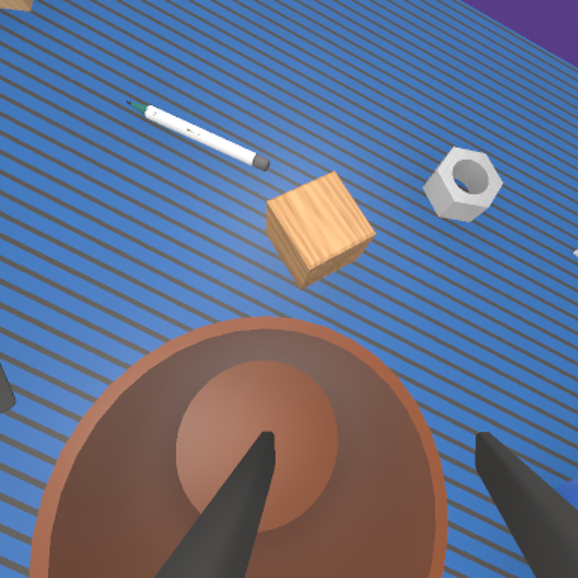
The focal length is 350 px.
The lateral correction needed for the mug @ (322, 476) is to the left.
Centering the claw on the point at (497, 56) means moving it 4.4 in right and 8.2 in up.
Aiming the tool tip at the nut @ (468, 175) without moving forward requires 2.9 in right and 4.2 in up.
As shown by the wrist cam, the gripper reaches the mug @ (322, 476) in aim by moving down.
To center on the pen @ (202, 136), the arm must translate left.
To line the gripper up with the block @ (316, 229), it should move 0.9 in left and 2.8 in up.
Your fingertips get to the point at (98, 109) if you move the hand 5.9 in left, 5.5 in up and 4.2 in forward.
